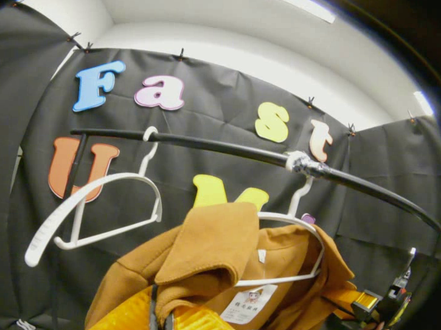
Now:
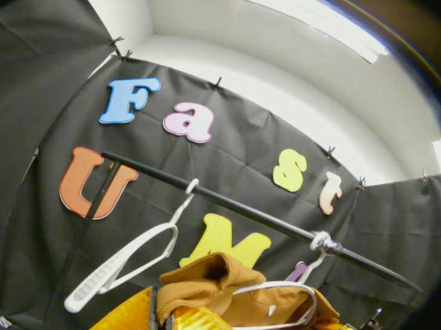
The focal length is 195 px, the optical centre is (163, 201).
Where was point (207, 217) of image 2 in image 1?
[196, 179]
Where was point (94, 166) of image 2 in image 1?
[76, 152]
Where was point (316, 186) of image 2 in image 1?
[304, 135]
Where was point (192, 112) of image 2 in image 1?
[161, 83]
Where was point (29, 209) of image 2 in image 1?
[25, 208]
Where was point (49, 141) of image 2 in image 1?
[30, 139]
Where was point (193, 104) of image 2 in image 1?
[161, 76]
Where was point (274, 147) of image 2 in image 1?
[250, 103]
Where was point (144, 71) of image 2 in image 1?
[107, 57]
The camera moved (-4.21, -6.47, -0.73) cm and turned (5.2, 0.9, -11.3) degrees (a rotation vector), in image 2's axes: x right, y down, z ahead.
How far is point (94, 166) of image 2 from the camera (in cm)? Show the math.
Same point in image 1: (76, 152)
Lens distortion: too large to triangulate
Depth by eye ≈ 73.7 cm
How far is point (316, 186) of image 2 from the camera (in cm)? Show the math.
Same point in image 1: (304, 135)
Lens distortion: too large to triangulate
Depth by eye ≈ 69.5 cm
